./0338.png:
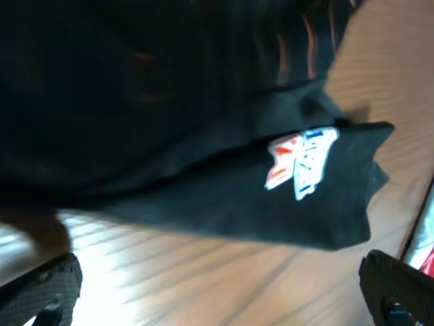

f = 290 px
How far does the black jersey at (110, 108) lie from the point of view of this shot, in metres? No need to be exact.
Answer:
0.10 m.
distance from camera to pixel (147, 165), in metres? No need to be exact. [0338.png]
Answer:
0.11 m.
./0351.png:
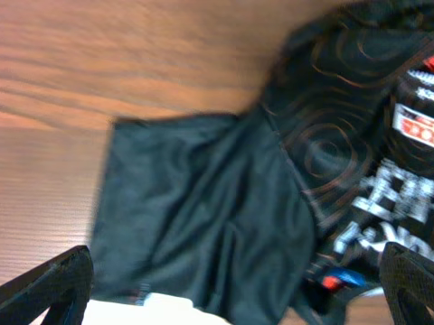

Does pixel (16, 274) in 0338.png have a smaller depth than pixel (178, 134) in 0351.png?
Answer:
Yes.
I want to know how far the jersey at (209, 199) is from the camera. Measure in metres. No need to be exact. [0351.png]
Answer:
0.27 m.
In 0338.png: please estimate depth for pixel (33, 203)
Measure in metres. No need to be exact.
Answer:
0.09 m.
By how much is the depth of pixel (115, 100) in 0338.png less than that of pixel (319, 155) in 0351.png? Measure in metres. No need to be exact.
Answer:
0.17 m.
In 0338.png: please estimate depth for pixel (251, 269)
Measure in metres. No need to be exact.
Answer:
0.17 m.
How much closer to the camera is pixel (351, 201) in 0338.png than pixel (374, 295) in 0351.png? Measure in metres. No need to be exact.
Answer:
0.06 m.
